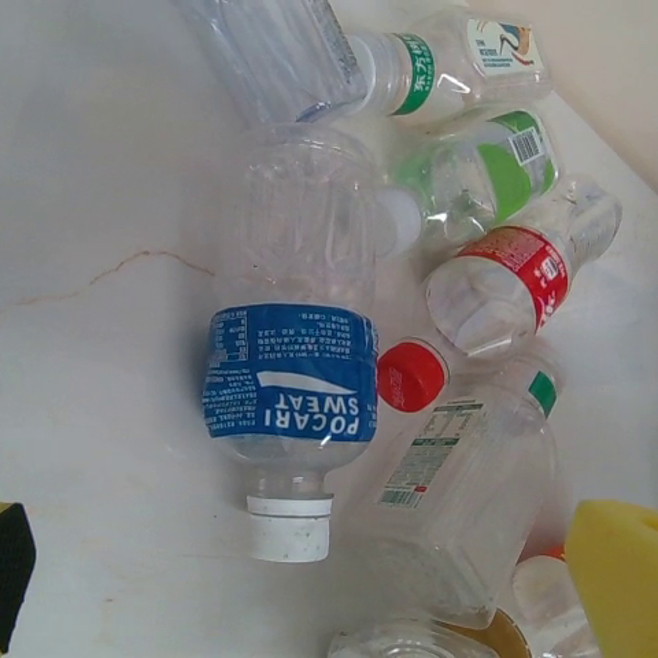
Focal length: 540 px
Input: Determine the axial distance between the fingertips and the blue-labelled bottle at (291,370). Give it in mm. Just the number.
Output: 89
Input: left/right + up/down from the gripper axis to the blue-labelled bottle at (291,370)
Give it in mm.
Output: left 1, down 20
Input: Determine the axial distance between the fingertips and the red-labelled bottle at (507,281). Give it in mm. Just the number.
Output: 182
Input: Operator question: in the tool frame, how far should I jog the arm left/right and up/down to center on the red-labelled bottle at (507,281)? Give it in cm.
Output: right 10.6, down 2.3
